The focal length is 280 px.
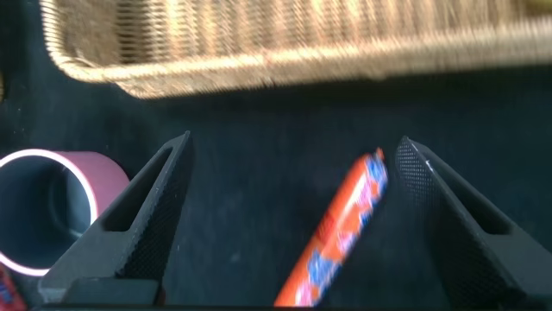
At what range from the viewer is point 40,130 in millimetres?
244

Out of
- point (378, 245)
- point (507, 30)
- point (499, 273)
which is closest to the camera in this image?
point (499, 273)

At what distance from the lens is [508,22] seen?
0.21 m

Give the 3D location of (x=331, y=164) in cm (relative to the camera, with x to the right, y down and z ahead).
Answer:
(4.7, 0.5, 22.9)

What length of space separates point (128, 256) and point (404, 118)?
0.704 ft

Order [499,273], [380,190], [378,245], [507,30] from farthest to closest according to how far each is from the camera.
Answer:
[378,245] → [380,190] → [507,30] → [499,273]

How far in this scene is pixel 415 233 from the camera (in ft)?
0.74

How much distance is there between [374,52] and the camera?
0.16 m

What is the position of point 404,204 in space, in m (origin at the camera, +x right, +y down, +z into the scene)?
(0.106, 0.037, 0.226)

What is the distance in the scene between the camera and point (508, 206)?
220 mm

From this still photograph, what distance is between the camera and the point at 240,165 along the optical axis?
234mm

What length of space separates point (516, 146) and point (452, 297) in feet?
0.64

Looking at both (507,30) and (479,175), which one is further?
(479,175)

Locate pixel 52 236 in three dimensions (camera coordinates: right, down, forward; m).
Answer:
(-0.184, 0.065, 0.230)

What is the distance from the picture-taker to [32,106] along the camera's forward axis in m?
0.24

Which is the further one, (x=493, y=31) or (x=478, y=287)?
(x=493, y=31)

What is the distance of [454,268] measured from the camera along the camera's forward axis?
0.09 m

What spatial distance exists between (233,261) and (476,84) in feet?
0.80

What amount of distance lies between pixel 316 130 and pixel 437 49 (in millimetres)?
99

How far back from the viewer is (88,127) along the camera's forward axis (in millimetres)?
241

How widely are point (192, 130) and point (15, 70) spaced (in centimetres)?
16.6

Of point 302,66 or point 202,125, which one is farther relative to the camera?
point 202,125

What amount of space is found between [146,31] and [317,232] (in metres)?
0.21
